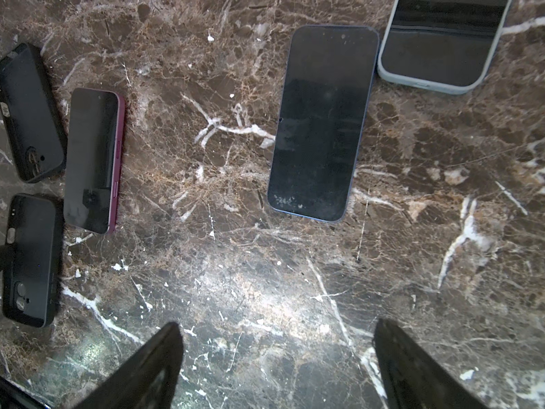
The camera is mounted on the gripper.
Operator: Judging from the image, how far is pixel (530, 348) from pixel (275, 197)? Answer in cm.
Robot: 22.0 centimeters
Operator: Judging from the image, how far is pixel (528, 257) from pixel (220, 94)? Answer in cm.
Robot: 28.0 centimeters
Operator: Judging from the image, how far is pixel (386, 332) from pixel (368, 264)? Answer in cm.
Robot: 11.4 centimeters
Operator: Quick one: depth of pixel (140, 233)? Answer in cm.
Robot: 25.8 centimeters
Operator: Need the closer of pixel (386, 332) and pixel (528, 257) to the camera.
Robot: pixel (386, 332)
